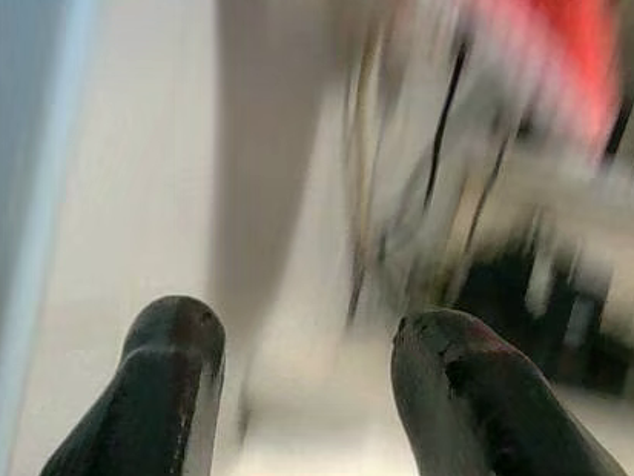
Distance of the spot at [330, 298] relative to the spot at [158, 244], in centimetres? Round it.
26

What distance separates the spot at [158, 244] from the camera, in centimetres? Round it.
30

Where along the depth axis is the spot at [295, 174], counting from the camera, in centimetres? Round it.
41

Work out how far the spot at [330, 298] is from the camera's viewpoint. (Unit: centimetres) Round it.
54

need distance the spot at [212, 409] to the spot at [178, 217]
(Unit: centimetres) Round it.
24

